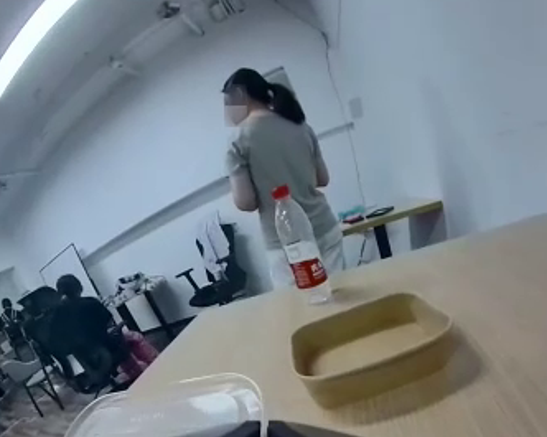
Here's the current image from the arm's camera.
### what's the real distance the tan tray located at (x=373, y=350) to the spot at (x=73, y=104)
A rough figure will do.
3.7 meters

### What's the camera's distance to the spot at (x=91, y=259)? A rough figure will do.
3.1 meters

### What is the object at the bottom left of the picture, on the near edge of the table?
It is a clear plastic lid or shallow container.

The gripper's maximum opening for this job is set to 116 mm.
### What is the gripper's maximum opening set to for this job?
The maximum opening is set to 116 mm.

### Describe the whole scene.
The view is tilted and shows a light wood table with a bottle, a tan rectangular container and a clear plastic piece on it. Behind the table, a person with a dark ponytail and a grey top stands in a white-walled room. Farther back on the left there are office chairs, a desk and other people.

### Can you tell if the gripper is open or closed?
Can't tell from this view

